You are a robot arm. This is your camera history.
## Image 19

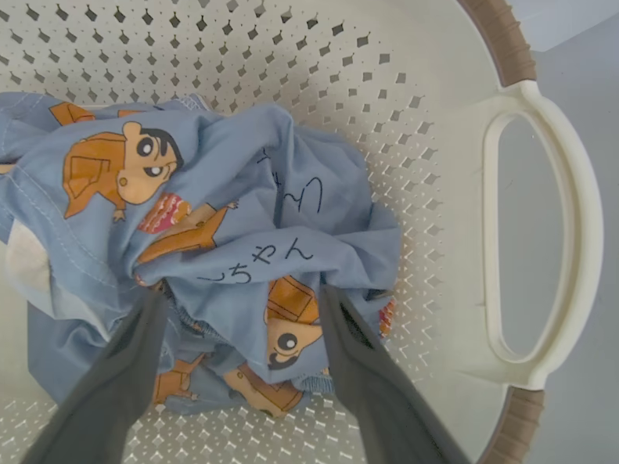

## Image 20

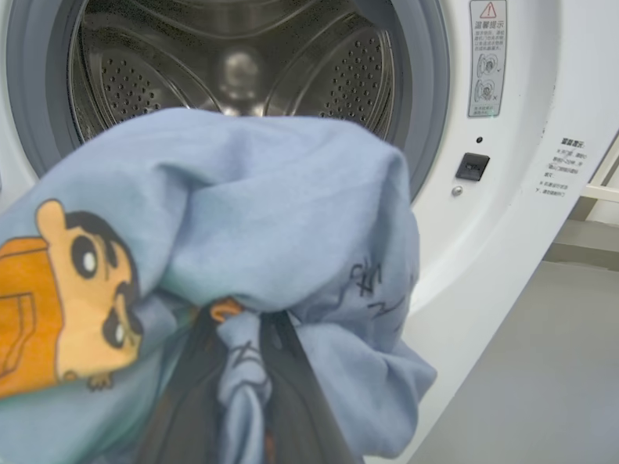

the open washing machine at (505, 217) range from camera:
336 mm
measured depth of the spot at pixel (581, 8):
263 mm
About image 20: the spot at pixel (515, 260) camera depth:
360 mm
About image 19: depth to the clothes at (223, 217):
146 mm
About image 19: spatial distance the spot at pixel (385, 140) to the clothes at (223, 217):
98 mm
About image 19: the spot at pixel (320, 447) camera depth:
176 mm
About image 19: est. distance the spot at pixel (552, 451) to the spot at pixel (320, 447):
255 mm
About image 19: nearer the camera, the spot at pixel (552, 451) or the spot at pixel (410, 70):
The spot at pixel (410, 70)
